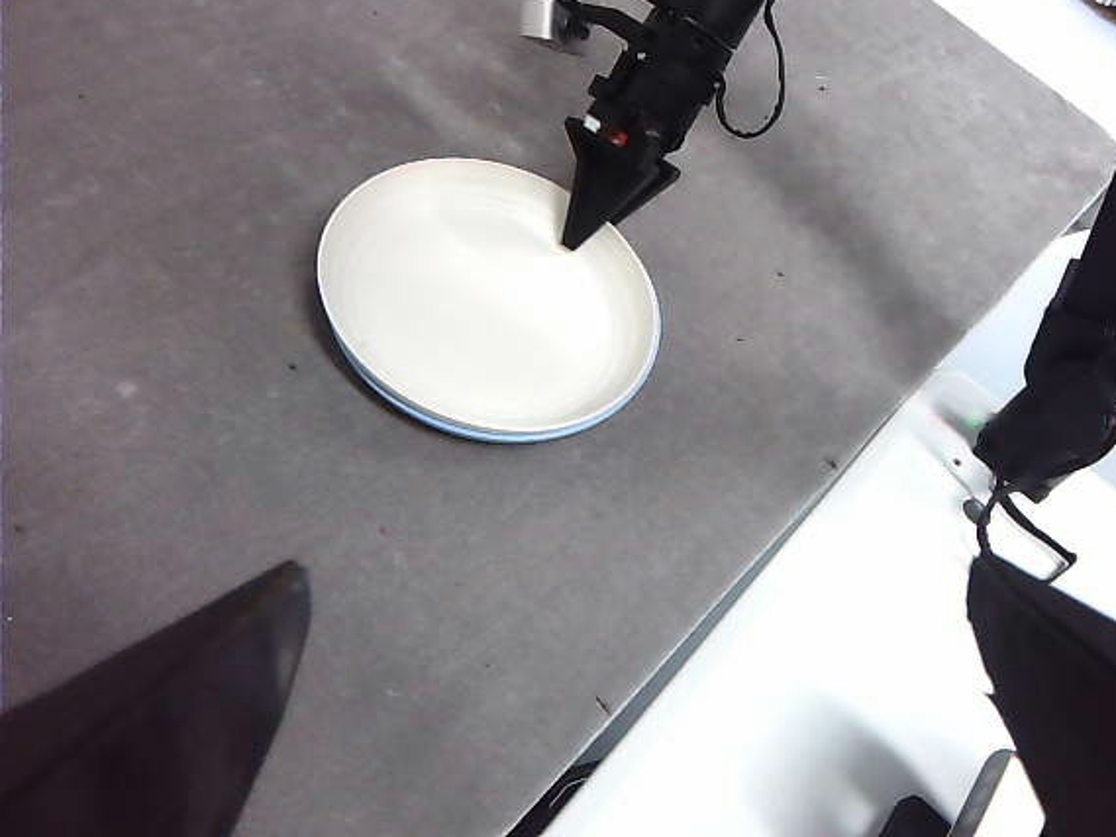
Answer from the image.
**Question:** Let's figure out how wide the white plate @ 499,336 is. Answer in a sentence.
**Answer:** The true width of the white plate @ 499,336 is 20.6 cm.

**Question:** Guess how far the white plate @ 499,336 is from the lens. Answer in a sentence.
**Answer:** The white plate @ 499,336 lies at roughly 54.1 cm from the camera.

